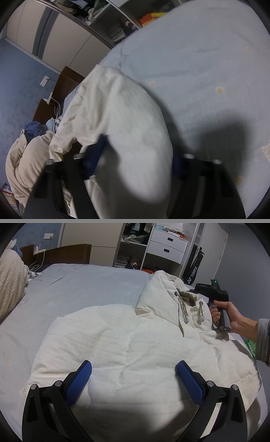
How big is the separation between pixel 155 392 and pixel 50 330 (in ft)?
0.582

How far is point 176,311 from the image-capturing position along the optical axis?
0.741 feet

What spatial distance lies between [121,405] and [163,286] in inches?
10.30

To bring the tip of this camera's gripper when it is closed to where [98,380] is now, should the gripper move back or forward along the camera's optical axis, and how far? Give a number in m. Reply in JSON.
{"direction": "back", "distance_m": 0.027}

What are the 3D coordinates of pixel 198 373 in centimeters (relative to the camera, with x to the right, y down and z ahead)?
(6.1, 3.8, 8.1)

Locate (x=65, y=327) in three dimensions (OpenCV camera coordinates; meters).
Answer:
(-0.108, -0.010, 0.138)

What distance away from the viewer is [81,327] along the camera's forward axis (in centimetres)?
14.6

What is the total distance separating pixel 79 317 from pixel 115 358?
0.099m

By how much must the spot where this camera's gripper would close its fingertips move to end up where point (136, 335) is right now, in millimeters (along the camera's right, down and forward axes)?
(4, -32, 34)

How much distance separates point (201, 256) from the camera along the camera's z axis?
3.675 feet

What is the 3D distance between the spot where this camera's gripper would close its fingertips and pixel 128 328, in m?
0.062

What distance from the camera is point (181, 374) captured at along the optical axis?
0.103m

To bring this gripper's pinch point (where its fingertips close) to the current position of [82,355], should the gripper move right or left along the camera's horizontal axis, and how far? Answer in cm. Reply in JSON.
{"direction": "left", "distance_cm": 6.7}

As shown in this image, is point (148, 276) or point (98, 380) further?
point (148, 276)

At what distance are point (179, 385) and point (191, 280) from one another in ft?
6.297

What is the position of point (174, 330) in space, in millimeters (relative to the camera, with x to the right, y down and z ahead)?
(82, -8, 204)

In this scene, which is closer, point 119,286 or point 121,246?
point 119,286

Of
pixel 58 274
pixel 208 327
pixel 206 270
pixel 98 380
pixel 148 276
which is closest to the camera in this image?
pixel 98 380

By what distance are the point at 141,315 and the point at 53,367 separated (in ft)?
0.582

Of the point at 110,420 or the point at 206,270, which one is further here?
the point at 206,270

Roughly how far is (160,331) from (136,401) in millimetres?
130

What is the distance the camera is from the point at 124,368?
12.1cm

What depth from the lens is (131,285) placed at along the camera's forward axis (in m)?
0.435

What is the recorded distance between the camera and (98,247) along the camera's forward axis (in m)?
0.910

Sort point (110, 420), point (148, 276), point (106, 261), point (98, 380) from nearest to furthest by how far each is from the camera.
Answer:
point (110, 420) → point (98, 380) → point (148, 276) → point (106, 261)

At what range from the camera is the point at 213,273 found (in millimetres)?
1417

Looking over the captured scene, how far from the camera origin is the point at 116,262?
4.289 feet
